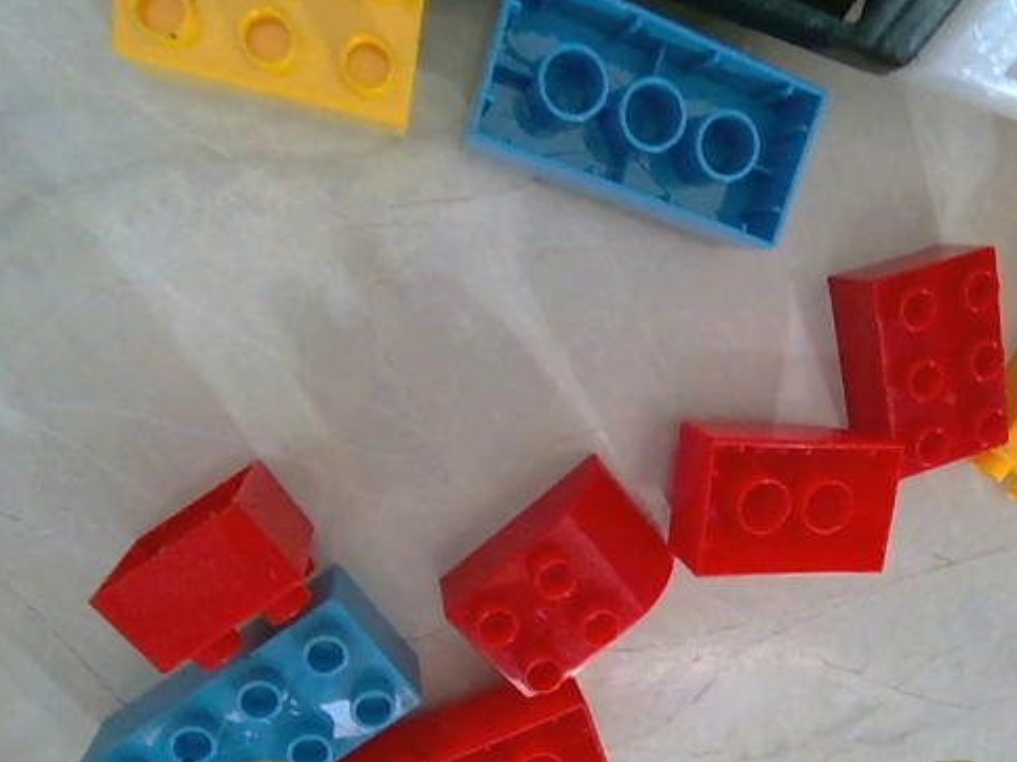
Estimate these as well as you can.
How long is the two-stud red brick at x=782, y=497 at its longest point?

5.2cm

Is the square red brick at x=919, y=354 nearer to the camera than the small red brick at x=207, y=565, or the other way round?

the small red brick

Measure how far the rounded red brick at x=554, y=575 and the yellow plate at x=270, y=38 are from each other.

11.2cm

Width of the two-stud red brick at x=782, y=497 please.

3.4cm

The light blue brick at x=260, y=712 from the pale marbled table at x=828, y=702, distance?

14.8cm

